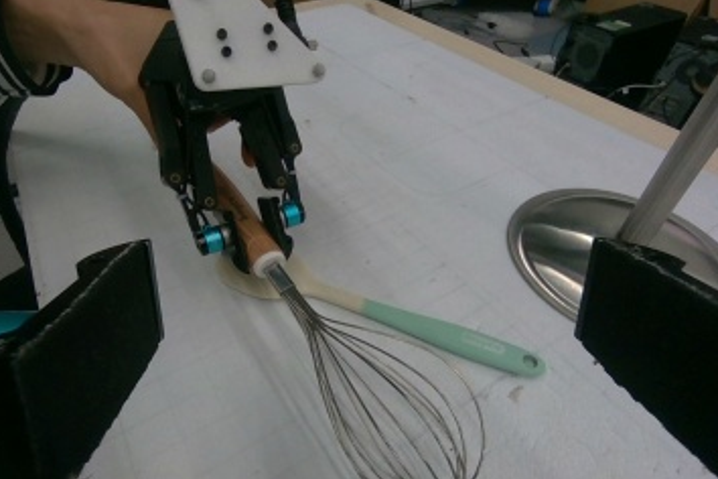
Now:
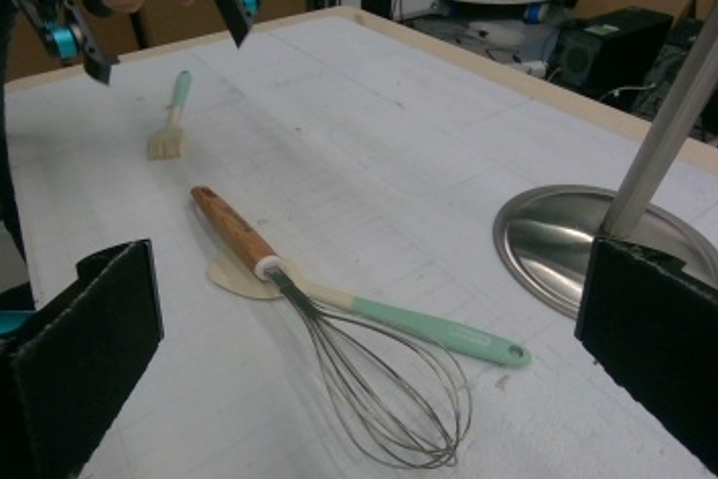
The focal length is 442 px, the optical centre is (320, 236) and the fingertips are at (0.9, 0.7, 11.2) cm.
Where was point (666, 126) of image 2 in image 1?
[695, 135]
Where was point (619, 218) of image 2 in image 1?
[639, 226]
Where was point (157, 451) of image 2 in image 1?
[162, 454]
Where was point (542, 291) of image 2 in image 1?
[557, 299]
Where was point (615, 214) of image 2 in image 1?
[635, 221]
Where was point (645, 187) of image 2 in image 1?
[669, 196]
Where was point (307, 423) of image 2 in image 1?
[317, 430]
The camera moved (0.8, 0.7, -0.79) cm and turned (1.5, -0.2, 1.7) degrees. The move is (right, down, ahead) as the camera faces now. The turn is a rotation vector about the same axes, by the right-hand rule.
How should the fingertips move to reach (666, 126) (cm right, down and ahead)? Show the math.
Same point in image 1: (695, 135)
Lens distortion: small
Corrected for the turn = (695, 135) rotated by (-1.5, 0.2, -1.7) degrees = (692, 136)
Parallax in x = 692 - 666 = 26 px
Pixels from centre = 692 - 320 = 372 px
Depth = (focal length * move right - pixels from centre * move ahead) / parallax = (442 * 0.8 - 372 * (-0.79)) / 26 = (353.6 - (-293.88)) / 26 = 647.48 / 26 = 24.9 cm
Right of the camera ~ 19.7 cm
Down from the camera ~ -6.2 cm
Offset = (right, down, depth) - fingertips = (19.7, -6.2, 24.9) - (0.9, 0.7, 11.2) = (18.8, -6.9, 13.7) cm
If I closed now, would that point be between the fingertips? no
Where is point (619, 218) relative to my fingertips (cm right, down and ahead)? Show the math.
Same point in image 1: (639, 226)
Lens distortion: small
Corrected for the turn = (639, 226) rotated by (-1.5, 0.2, -1.7) degrees = (641, 228)
Parallax in x = 641 - 619 = 22 px
Pixels from centre = 641 - 320 = 321 px
Depth = (focal length * move right - pixels from centre * move ahead) / parallax = (442 * 0.8 - 321 * (-0.79)) / 22 = (353.6 - (-253.59)) / 22 = 607.19 / 22 = 27.6 cm
Right of the camera ~ 18.9 cm
Down from the camera ~ -1.2 cm
Offset = (right, down, depth) - fingertips = (18.9, -1.2, 27.6) - (0.9, 0.7, 11.2) = (18.0, -1.9, 16.4) cm
If I closed now, would that point be between the fingertips? no
